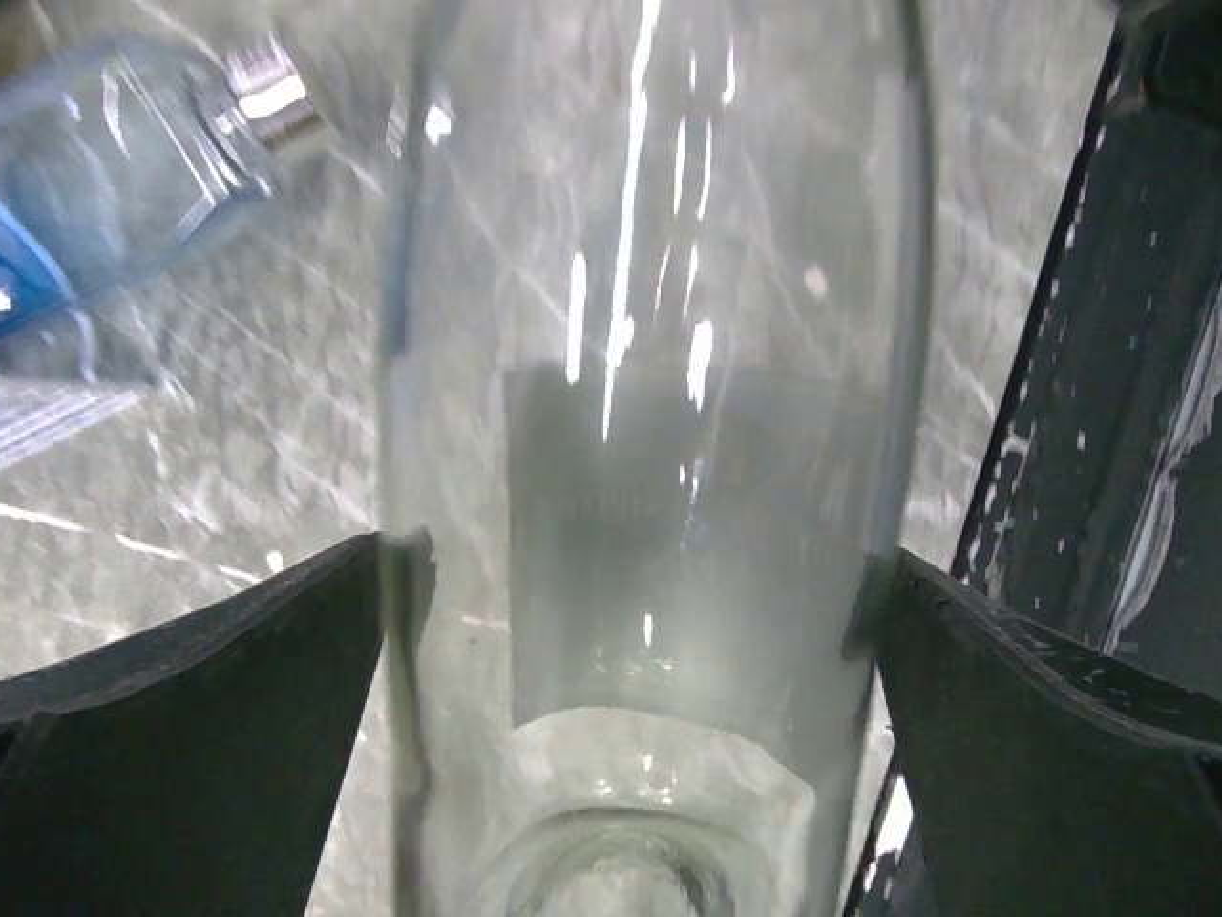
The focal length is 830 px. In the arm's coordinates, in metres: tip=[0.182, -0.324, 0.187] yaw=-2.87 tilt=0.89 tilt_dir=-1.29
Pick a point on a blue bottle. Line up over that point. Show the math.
Blue bottle: at (88, 167)
Going straight down, the gripper lands at: (649, 510)
Gap right in the picture: about -0.168 m
Gap up in the picture: about 0.104 m
Picture right, in the arm's axes = (cos(yaw), sin(yaw)) = (cos(-2.87), sin(-2.87)) = (-0.963, -0.268)
Picture up, in the arm's axes = (-sin(yaw), cos(yaw)) = (0.268, -0.963)
Move = gap right * picture right + gap up * picture up = -0.168 * (-0.963, -0.268) + 0.104 * (0.268, -0.963) = (0.190, -0.055) m
Goal = tip + move = (0.182, -0.324) + (0.190, -0.055) = (0.372, -0.379) m
Length of the move = sqrt(0.190^2 + (-0.055)^2) = 0.198 m
Already lined up (within 0.02 m)? 0.198 >= 0.02, so no
